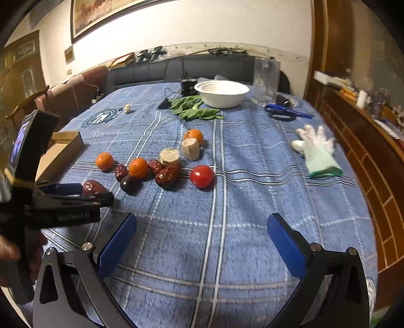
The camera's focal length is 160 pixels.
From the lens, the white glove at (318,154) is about 8in away.
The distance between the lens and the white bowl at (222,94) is 13in.
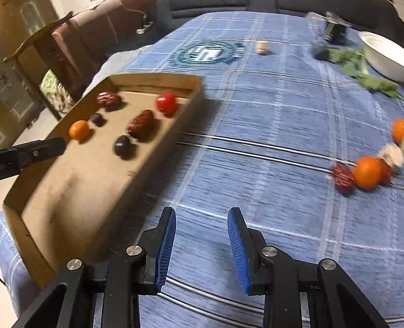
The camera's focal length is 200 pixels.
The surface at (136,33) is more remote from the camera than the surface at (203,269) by 45in.
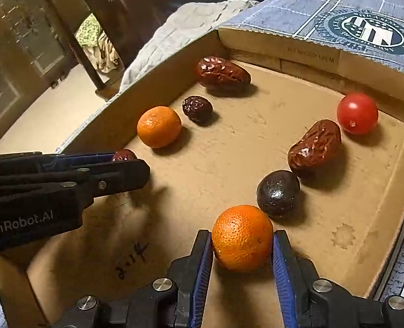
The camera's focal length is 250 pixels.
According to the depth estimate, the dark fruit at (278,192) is 5in from the camera.
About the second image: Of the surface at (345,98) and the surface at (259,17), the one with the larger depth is the surface at (259,17).
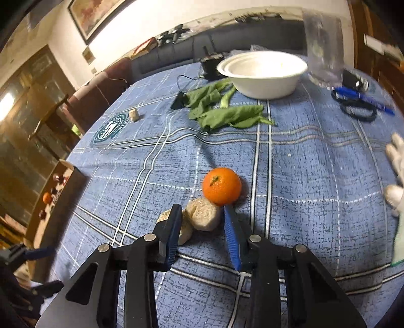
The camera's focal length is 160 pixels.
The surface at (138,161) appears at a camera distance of 9in.
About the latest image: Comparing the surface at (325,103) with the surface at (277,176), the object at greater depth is the surface at (325,103).
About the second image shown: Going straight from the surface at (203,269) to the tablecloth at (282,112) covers 8in.
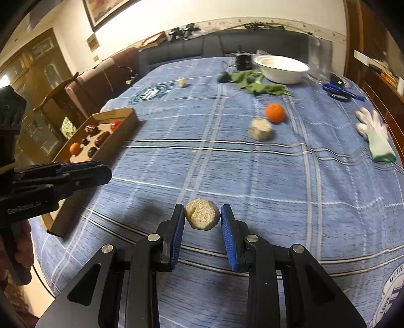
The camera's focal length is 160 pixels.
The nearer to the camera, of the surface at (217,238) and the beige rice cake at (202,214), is the beige rice cake at (202,214).
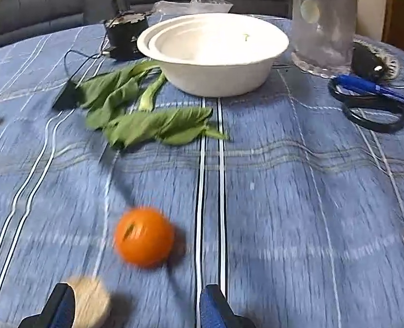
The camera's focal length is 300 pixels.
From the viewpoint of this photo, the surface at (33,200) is 8in away.
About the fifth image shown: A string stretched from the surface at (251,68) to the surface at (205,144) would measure 14in.
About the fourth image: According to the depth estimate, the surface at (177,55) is 39in from the camera.
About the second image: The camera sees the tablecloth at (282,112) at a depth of 9in.
